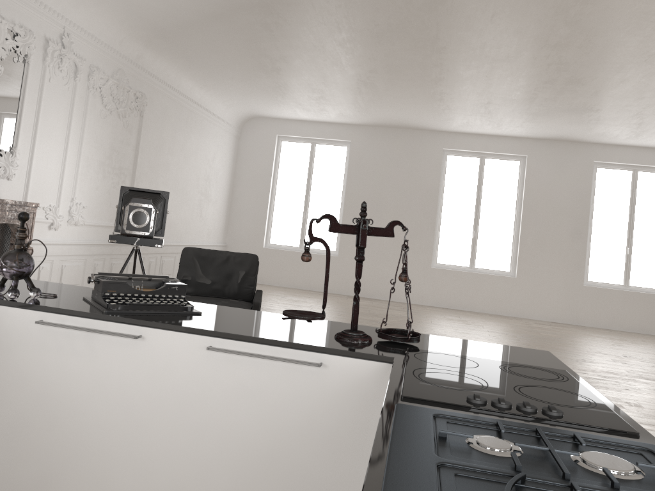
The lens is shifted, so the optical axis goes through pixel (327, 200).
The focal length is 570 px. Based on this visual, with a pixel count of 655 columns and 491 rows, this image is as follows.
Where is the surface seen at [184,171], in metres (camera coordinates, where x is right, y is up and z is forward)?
(-2.65, 0.54, 10.46)

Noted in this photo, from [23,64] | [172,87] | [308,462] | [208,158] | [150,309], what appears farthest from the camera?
[208,158]

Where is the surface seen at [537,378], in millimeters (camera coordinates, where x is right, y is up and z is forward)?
(605, -514, 1629)

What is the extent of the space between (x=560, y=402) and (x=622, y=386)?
18.1 feet

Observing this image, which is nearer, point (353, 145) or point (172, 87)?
point (172, 87)

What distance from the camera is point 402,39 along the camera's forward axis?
23.5 feet

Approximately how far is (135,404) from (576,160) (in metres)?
11.8

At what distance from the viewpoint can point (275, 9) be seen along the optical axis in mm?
6647

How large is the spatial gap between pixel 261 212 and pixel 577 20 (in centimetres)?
844

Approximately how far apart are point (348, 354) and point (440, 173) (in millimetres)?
10969

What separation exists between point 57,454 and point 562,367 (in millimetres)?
1708

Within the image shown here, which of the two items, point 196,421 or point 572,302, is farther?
point 572,302

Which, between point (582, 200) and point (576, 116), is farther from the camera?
point (582, 200)

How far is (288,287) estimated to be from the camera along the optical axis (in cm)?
1275

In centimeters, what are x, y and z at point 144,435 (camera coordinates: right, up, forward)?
(-60, -77, 184)

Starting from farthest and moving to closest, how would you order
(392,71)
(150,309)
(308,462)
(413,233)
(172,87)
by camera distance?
1. (413,233)
2. (172,87)
3. (392,71)
4. (150,309)
5. (308,462)

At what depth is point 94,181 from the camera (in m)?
7.67

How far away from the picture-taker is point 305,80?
960 cm

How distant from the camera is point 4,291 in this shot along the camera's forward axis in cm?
214

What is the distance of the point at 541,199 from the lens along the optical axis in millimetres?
12020

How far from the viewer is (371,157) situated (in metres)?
12.7

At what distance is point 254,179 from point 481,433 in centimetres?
1220

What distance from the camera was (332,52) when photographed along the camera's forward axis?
7982 millimetres
